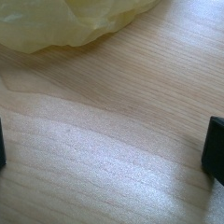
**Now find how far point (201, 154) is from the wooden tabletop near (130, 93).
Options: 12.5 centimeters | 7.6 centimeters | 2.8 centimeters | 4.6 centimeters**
4.6 centimeters

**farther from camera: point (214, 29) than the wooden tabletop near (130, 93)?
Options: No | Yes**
Yes

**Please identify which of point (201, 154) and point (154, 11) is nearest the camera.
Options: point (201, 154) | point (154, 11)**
point (201, 154)

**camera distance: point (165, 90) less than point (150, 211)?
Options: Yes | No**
No

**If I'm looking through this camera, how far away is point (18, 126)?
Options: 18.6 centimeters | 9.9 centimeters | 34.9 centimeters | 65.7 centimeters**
9.9 centimeters

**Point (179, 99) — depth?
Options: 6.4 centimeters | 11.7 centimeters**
11.7 centimeters

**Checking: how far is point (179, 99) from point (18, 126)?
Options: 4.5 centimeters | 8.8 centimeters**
8.8 centimeters

